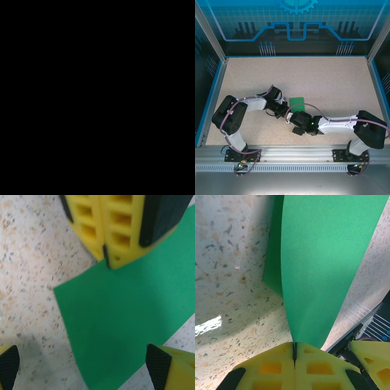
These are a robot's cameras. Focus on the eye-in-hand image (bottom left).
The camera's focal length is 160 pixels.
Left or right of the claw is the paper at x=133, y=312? right
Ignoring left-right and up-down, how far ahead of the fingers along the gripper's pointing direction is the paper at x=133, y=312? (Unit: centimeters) 4.8
